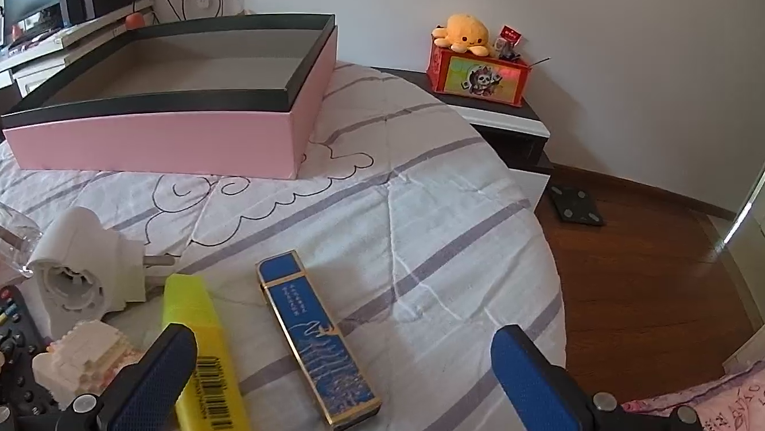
To fit around the slim blue-and-gold box @ (x=343, y=393), the fingers should spread 1.9 centimetres.
Out of the shallow pink box @ (x=203, y=95) and the slim blue-and-gold box @ (x=343, y=393), closest to the camera is the slim blue-and-gold box.
